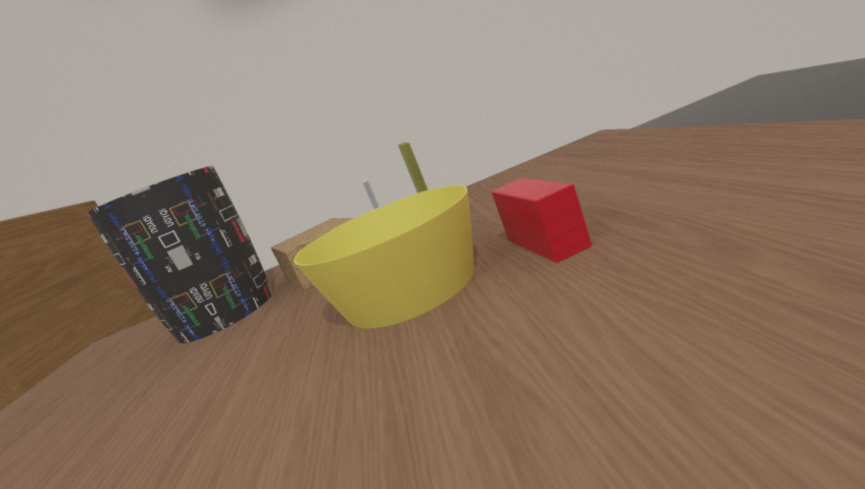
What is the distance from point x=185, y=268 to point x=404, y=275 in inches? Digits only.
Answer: 10.8
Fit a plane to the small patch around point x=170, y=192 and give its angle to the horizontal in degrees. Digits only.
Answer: 90
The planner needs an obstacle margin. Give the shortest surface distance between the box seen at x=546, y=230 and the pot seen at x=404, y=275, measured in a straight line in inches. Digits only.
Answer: 1.0
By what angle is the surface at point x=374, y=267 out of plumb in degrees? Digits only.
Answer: 14
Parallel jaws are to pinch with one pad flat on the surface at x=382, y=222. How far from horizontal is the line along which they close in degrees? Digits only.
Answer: 14
